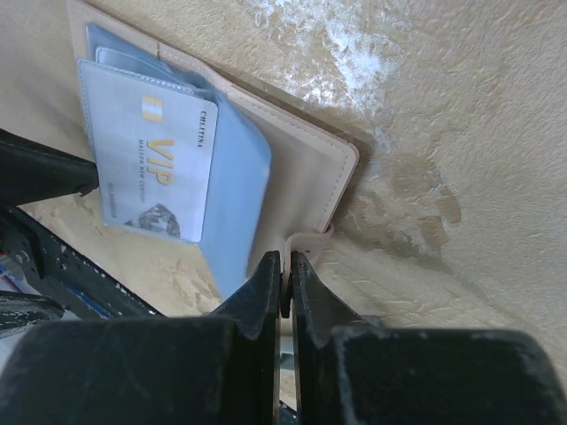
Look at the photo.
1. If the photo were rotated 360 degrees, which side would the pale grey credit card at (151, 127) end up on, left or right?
left
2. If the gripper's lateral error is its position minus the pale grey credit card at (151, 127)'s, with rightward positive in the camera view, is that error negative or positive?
positive
